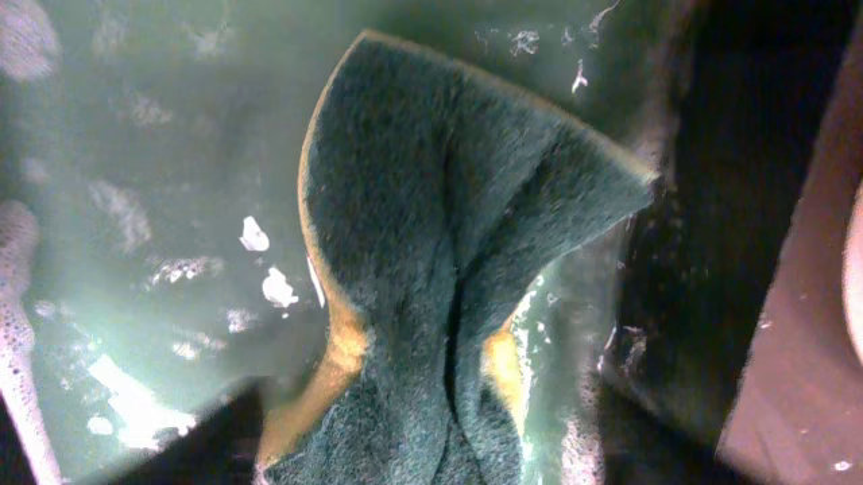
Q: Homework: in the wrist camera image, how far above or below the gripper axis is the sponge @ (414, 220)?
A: Shift 0.037 m up to line up.
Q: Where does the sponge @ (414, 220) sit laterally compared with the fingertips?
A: 0.003 m left, more or less.
